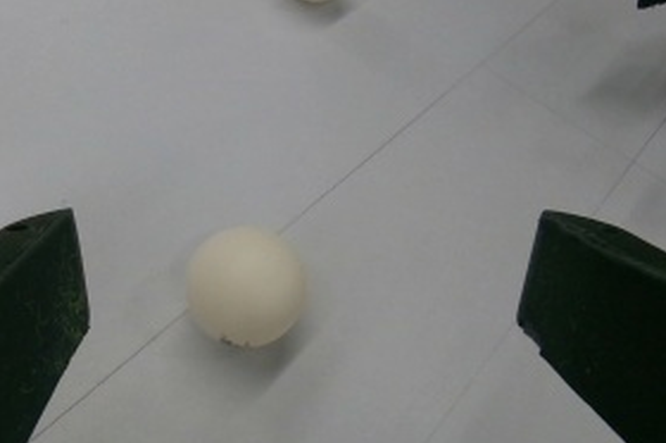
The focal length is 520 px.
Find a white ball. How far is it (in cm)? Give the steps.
Position in the image: (243, 275)
Edges: (247, 227), (247, 346)
Span in pixels = 346 - 227 = 119 px
True span ≈ 3.8 cm
Distance from the camera = focal length × true span / span in pixels = 520 × 3.8 / 119 = 16.6 cm
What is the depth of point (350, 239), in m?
0.211
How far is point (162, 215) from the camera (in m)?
0.205
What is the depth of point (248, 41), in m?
0.266
